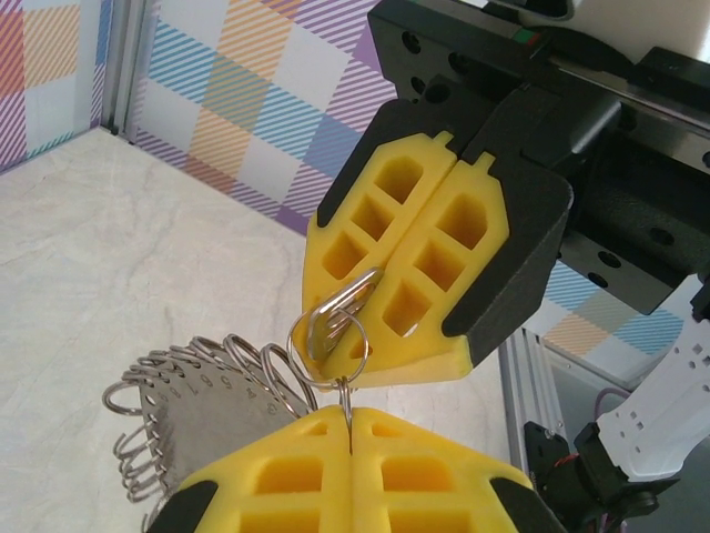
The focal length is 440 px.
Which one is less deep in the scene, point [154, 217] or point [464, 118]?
Point [464, 118]
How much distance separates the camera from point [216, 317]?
50.2 centimetres
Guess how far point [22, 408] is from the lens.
35.2 centimetres
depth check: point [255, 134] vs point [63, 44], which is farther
Point [255, 134]
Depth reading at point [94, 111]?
65.0 centimetres
